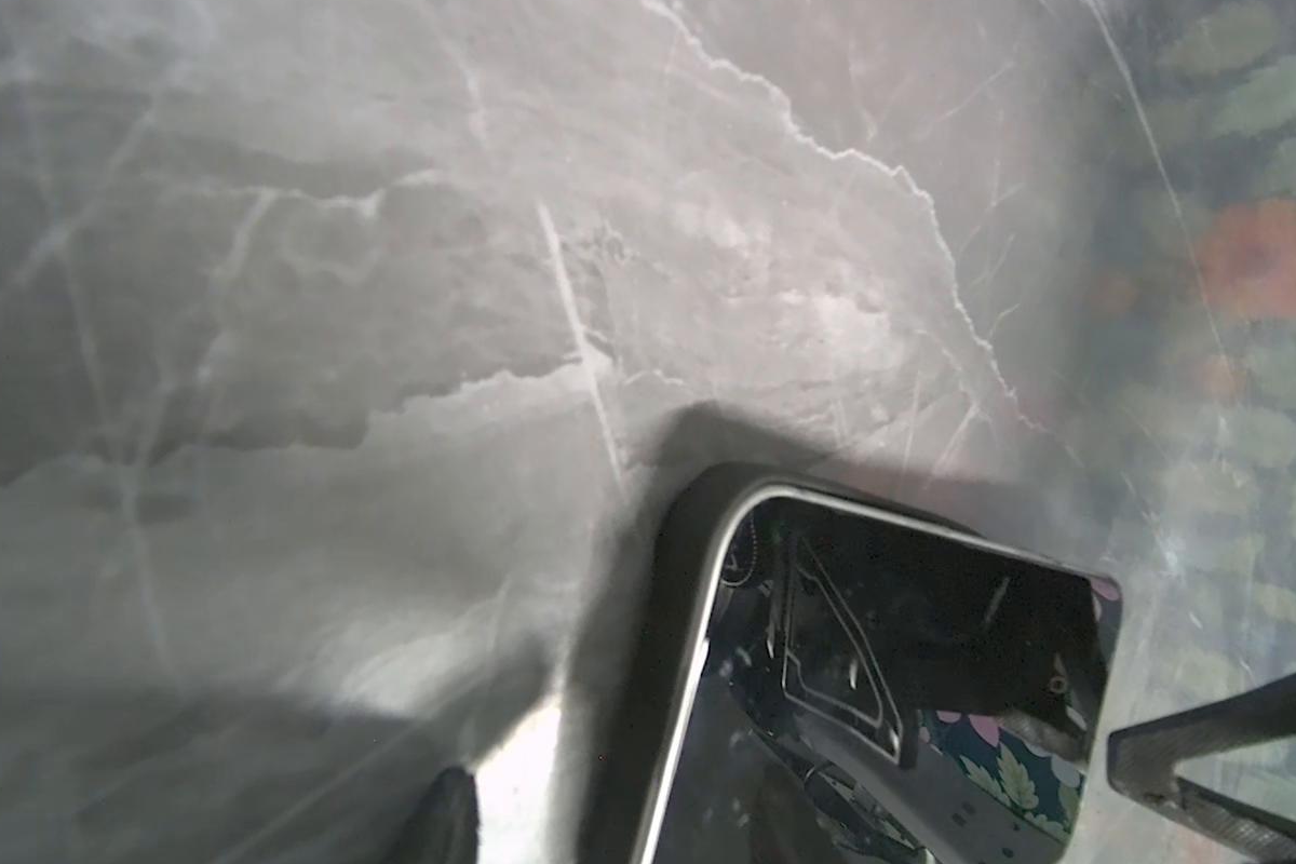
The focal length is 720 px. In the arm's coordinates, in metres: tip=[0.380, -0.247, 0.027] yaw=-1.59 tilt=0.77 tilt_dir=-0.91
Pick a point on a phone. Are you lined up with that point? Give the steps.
Phone: at (864, 648)
Going straight down, the gripper lands at: (542, 763)
Gap right in the image ≈ 0.063 m
Gap up in the image ≈ 0.006 m
Image right, in the arm's axes = (cos(yaw), sin(yaw)) = (cos(-1.59), sin(-1.59)) = (-0.019, -1.000)
Image up, in the arm's axes = (-sin(yaw), cos(yaw)) = (1.000, -0.019)
Move = gap right * image right + gap up * image up = 0.063 * (-0.019, -1.000) + 0.006 * (1.000, -0.019) = (0.005, -0.063) m
Target = tip + move = (0.380, -0.247) + (0.005, -0.063) = (0.385, -0.310) m
Length of the move = sqrt(0.005^2 + (-0.063)^2) = 0.063 m
Lined up (within 0.02 m)? 0.063 >= 0.02, so no
